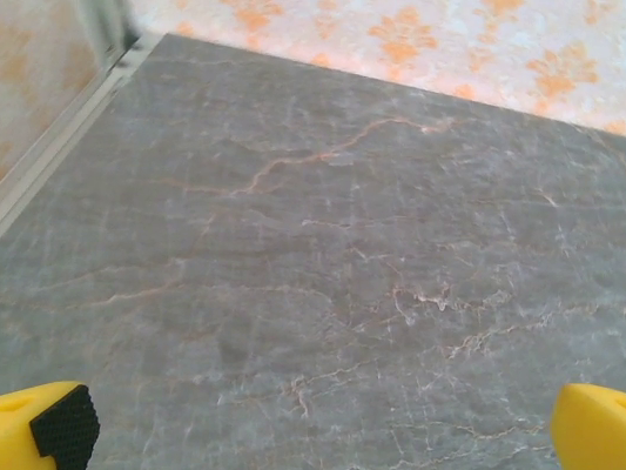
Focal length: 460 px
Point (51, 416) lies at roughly 8.0 cm from the camera.
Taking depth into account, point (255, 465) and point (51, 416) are 18.6 cm apart.
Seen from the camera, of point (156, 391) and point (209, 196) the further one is point (209, 196).
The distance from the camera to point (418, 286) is 30.9 cm.
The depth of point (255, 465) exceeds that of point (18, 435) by 17.0 cm.
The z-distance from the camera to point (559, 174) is 37.7 cm.
